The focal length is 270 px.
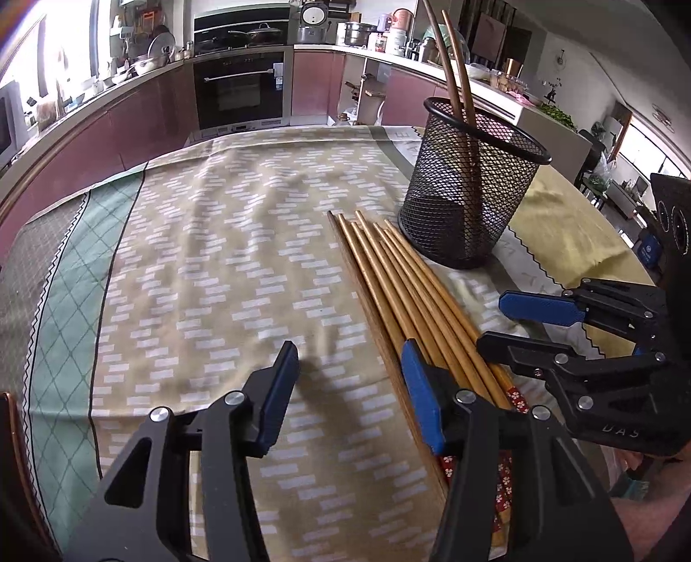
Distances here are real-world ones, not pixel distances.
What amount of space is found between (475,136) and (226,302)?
16.0 centimetres

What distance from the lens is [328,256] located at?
17.0 cm

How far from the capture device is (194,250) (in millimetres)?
160

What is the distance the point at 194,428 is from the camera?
0.06m

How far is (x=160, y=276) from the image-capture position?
0.14 m

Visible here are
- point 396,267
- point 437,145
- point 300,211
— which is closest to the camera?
point 437,145

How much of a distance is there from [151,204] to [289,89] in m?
2.25

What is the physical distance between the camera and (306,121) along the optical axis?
6.869 ft

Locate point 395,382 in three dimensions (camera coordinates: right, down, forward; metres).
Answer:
(0.025, 0.050, 0.124)

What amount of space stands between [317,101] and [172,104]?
1.25 m

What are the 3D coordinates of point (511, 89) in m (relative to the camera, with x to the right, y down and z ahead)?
(0.614, -0.711, 0.652)

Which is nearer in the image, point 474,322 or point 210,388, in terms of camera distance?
point 210,388

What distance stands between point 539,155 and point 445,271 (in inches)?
3.94

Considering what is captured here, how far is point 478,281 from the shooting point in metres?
0.17

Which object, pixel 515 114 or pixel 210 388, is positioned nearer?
pixel 210 388

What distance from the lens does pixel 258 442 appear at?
64 millimetres

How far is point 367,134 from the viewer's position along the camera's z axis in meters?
0.29

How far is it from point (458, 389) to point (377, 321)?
0.07 m

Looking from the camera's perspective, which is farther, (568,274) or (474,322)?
(568,274)

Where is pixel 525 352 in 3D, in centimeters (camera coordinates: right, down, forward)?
(8.5, 3.4, 10.2)

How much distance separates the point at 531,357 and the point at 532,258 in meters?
0.14

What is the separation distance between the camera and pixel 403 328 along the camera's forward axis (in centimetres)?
14.1

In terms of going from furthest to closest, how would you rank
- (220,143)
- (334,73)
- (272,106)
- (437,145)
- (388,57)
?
(272,106)
(334,73)
(388,57)
(220,143)
(437,145)
